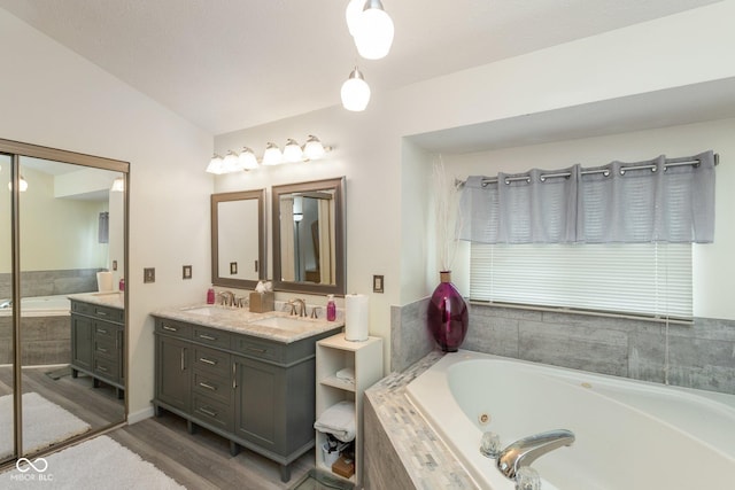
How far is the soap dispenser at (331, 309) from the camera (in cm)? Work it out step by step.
Edges: (331, 294), (331, 321)
Physical span ≈ 19.5 cm
Span in the image = 321 − 294 = 27 px
Focal length ≈ 340 px
Depth = focal length × physical span / span in the image = 340 × 19.5 / 27 = 245.6 cm
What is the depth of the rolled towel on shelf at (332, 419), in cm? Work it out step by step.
Edges: (314, 425), (356, 425)
Physical span ≈ 25.5 cm
Span in the image = 356 − 314 = 42 px
Depth = focal length × physical span / span in the image = 340 × 25.5 / 42 = 206.4 cm
